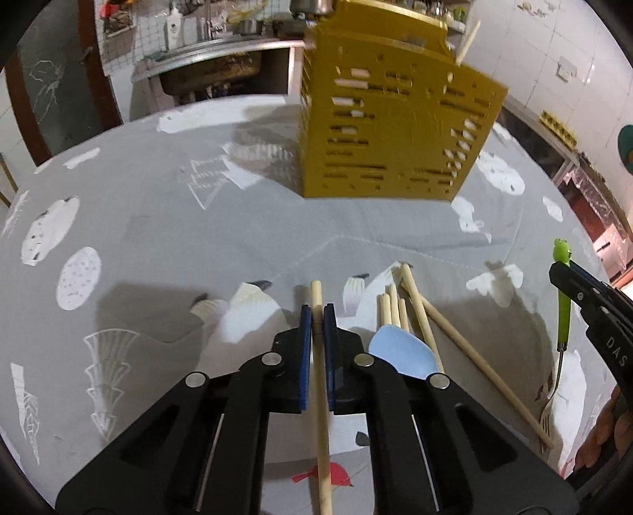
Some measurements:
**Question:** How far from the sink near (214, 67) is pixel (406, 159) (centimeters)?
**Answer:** around 93.0 cm

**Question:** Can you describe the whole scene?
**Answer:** A black gripper holds a thin wooden stick over a table with a grey patterned covering. A yellow perforated holder stands on the table, with several wooden-handled utensils lying nearby. On the right, a second black gripper holds a utensil with a green handle, and white-tiled walls and a sink are in the background.

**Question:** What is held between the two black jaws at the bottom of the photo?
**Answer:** A thin wooden stick.

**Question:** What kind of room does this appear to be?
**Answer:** It appears to be a kitchen, with a sink and counters in the background.

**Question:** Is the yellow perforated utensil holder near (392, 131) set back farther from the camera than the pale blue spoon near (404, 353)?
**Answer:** yes

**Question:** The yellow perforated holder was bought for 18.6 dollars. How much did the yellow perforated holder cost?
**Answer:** It cost 18.6 dollars.

